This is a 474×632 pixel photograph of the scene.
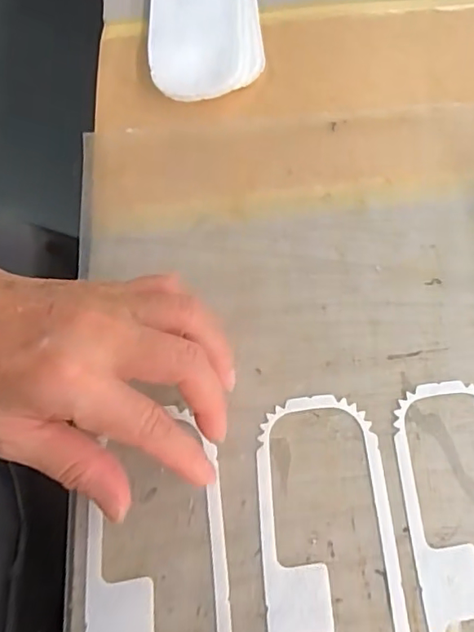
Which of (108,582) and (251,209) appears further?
(251,209)

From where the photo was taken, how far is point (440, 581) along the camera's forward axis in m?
0.268

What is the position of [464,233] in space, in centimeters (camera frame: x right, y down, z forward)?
(15.1, -5.5, 31.2)

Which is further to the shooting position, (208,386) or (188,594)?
(188,594)

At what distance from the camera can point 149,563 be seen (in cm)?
29.2

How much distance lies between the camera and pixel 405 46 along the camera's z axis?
1.153ft

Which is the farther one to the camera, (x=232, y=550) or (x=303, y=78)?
(x=303, y=78)

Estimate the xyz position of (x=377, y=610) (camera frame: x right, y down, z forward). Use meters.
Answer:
(0.073, 0.145, 0.271)

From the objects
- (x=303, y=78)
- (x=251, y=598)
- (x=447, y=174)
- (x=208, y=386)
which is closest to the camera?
(x=208, y=386)

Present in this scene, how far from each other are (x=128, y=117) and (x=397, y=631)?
0.349m

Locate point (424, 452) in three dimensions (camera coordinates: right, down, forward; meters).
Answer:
(0.107, 0.074, 0.285)

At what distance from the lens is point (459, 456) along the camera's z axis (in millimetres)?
281

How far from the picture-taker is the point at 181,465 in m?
0.249

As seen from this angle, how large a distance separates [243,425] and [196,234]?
0.124m

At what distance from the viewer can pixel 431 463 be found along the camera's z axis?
0.928 feet

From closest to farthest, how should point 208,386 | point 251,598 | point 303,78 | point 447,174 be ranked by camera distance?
point 208,386
point 251,598
point 447,174
point 303,78

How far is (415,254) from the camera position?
0.314 m

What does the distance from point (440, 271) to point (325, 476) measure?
14.1cm

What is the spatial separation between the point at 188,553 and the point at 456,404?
16.5 cm

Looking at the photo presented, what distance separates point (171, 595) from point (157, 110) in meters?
0.297

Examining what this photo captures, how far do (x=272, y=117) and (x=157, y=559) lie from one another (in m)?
0.278

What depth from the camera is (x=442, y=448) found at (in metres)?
0.284

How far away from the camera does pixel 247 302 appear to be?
0.318m
